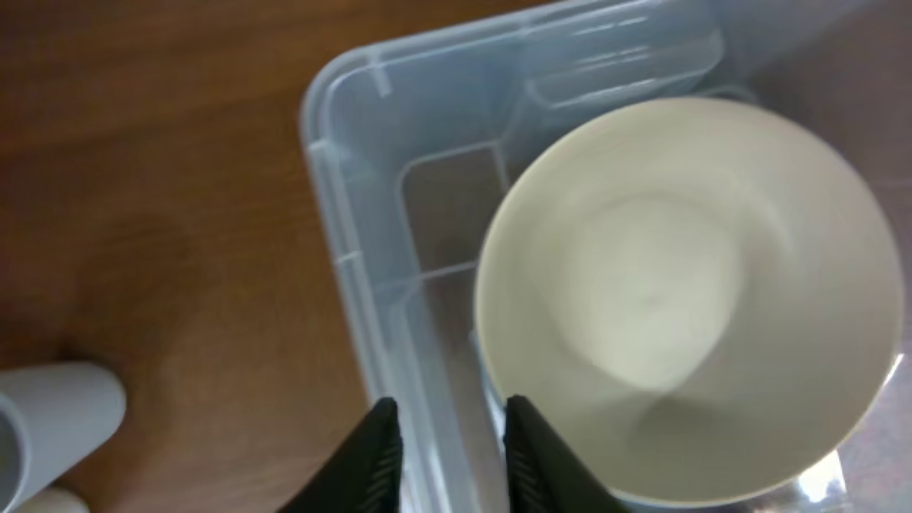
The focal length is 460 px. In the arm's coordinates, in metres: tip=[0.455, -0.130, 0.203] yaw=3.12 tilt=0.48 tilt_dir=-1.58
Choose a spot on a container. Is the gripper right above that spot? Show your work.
Container: pixel (438, 107)
Spot straight below the gripper: (457, 317)
Gap right in the image ≈ -0.010 m
Gap up in the image ≈ 0.110 m
Image right, in the arm's axes = (cos(yaw), sin(yaw)) = (cos(3.12), sin(3.12)) = (-1.000, 0.022)
Image up, in the arm's axes = (-sin(yaw), cos(yaw)) = (-0.022, -1.000)
Move = gap right × image right + gap up × image up = -0.010 × (-1.000, 0.022) + 0.110 × (-0.022, -1.000) = (0.008, -0.110) m
Goal = tip + move = (0.455, -0.130) + (0.008, -0.110) = (0.463, -0.240) m
Length of the move = √(0.008² + (-0.110)²) = 0.110 m
Lined up (within 0.02 m)? 0.110 ≥ 0.02, so no
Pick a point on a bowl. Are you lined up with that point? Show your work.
Bowl: pixel (688, 287)
Spot straight below the gripper: (457, 317)
Gap right in the image ≈ 0.138 m
Gap up in the image ≈ 0.022 m
Image right, in the arm's axes = (cos(yaw), sin(yaw)) = (cos(3.12), sin(3.12)) = (-1.000, 0.022)
Image up, in the arm's axes = (-sin(yaw), cos(yaw)) = (-0.022, -1.000)
Move = gap right × image right + gap up × image up = 0.138 × (-1.000, 0.022) + 0.022 × (-0.022, -1.000) = (-0.138, -0.019) m
Goal = tip + move = (0.455, -0.130) + (-0.138, -0.019) = (0.317, -0.149) m
Length of the move = √((-0.138)² + (-0.019)²) = 0.139 m
Lined up (within 0.02 m)? 0.139 ≥ 0.02, so no
